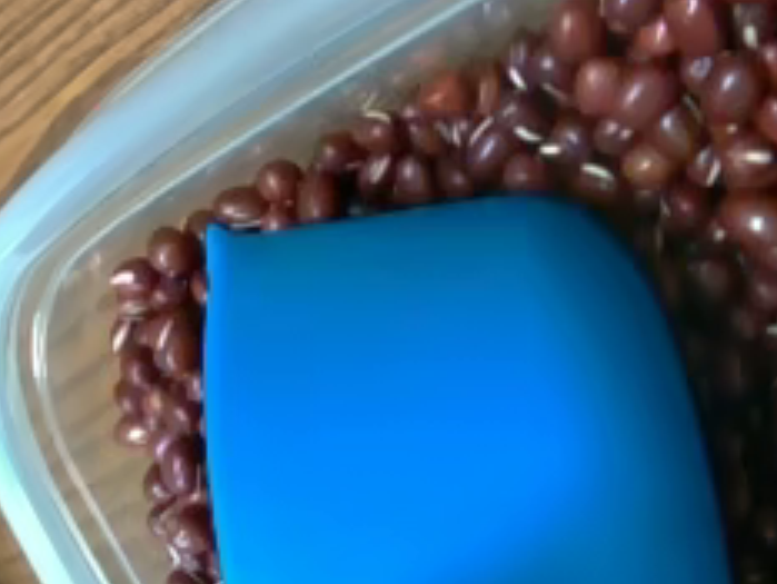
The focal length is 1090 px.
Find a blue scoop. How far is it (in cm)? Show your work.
Position in the image: (471, 548)
Endpoints: (224, 577), (712, 502)
Size in the image = √((712 − 224)² + (577 − 502)²) = 494 px
Real size ≈ 5.2 cm
Depth = focal length × real size ÷ size in the image = 1090 × 5.2 ÷ 494 = 11.5 cm
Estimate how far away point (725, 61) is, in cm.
10.9
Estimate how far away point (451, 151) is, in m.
0.134
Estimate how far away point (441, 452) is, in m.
0.109
